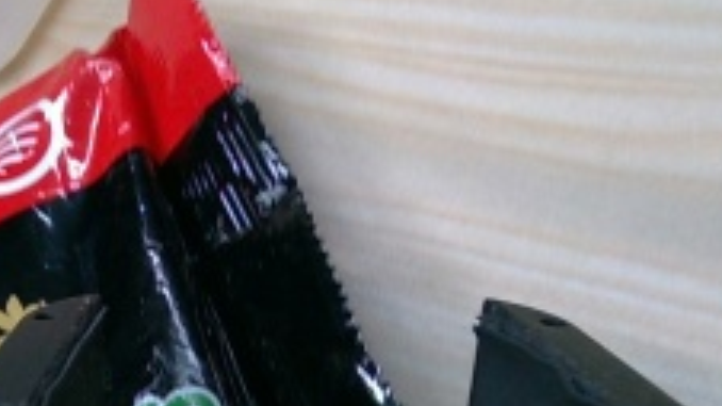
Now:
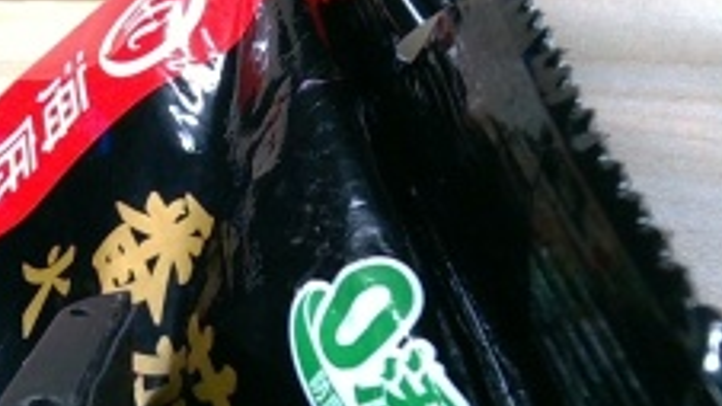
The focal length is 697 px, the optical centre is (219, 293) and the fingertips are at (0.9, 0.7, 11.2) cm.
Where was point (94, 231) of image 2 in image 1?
out of view
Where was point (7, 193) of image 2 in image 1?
out of view
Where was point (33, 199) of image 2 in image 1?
out of view
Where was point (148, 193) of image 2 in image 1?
[8, 295]
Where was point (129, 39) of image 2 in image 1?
out of view
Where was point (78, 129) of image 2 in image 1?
out of view
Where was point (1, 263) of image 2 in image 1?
out of view
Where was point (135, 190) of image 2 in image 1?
out of view
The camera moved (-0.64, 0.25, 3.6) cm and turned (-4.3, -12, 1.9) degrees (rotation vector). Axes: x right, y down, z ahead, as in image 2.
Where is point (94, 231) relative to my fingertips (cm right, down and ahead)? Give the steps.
Same point in image 1: out of view, so can't triangulate
Estimated depth ~ 10.8 cm
Right of the camera = (x - centre x) * depth / focal length = (94 - 219) * 10.8 / 697 = -1.9 cm
Down from the camera = (y - centre y) * depth / focal length = (231 - 293) * 10.8 / 697 = -1.0 cm
Offset = (right, down, depth) - fingertips = (-1.9, -1.0, 10.8) - (0.9, 0.7, 11.2) = (-2.8, -1.7, -0.4) cm
Would closing now pinch that exact spot? maybe
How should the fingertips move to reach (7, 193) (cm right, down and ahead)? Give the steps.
Same point in image 1: out of view, so can't triangulate
Estimated depth ~ 14.0 cm
Right of the camera = (x - centre x) * depth / focal length = (7 - 219) * 14.0 / 697 = -4.3 cm
Down from the camera = (y - centre y) * depth / focal length = (193 - 293) * 14.0 / 697 = -2.0 cm
Offset = (right, down, depth) - fingertips = (-4.3, -2.0, 14.0) - (0.9, 0.7, 11.2) = (-5.2, -2.7, 2.8) cm
Would closing now pinch that exact spot? no
